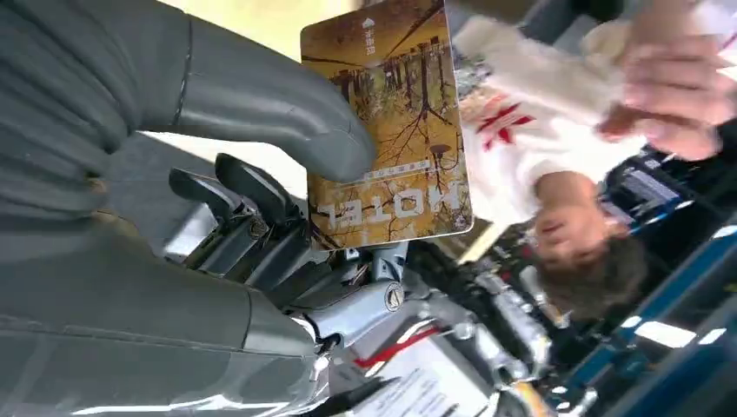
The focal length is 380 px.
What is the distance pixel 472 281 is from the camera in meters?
1.96

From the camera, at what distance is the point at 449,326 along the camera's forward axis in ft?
5.87

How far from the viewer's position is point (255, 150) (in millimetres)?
525

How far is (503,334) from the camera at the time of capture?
1.78 metres

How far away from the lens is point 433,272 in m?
1.98

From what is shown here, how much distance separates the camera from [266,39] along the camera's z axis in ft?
1.38
